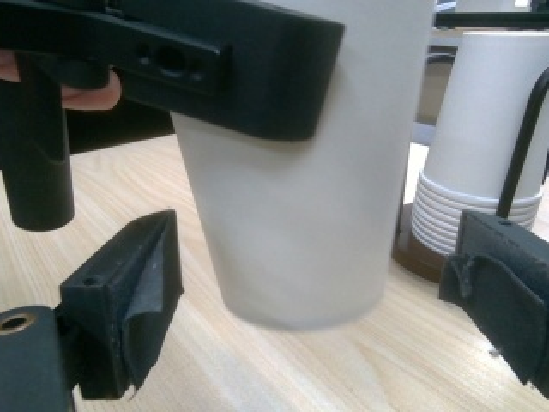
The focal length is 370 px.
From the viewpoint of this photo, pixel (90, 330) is 2.5 inches away.
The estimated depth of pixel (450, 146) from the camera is 8.7 inches.
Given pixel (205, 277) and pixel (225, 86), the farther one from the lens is pixel (205, 277).
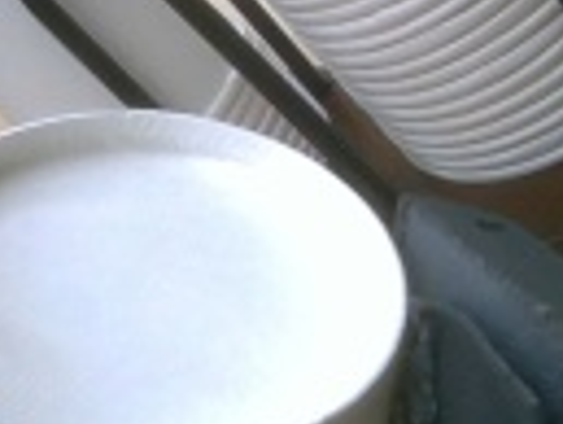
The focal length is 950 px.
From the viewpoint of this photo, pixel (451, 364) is 3.6 inches away.
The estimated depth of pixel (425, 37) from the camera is 8.5 inches.
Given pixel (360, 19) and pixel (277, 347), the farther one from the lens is pixel (360, 19).
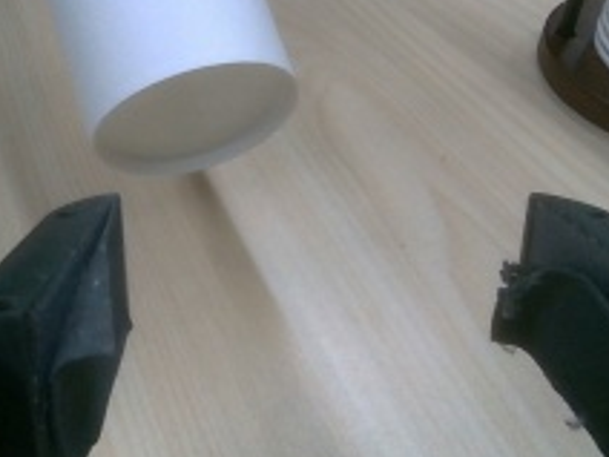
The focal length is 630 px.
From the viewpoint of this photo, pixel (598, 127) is 9.5 inches away.
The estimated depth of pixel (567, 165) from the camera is 9.0 inches.
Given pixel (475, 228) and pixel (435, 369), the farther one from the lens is pixel (475, 228).
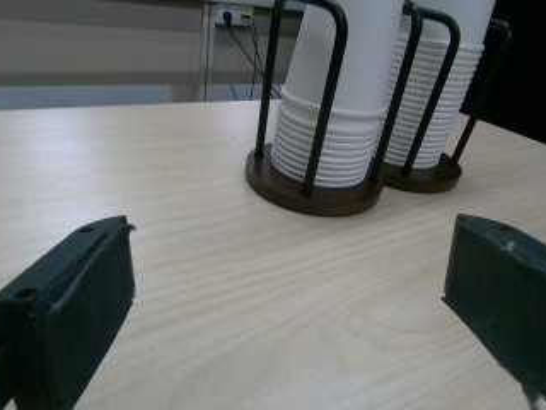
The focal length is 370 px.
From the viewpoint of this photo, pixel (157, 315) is 6.4 inches away.
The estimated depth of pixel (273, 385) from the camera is 5.6 inches.
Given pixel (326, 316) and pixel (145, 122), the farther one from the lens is pixel (145, 122).
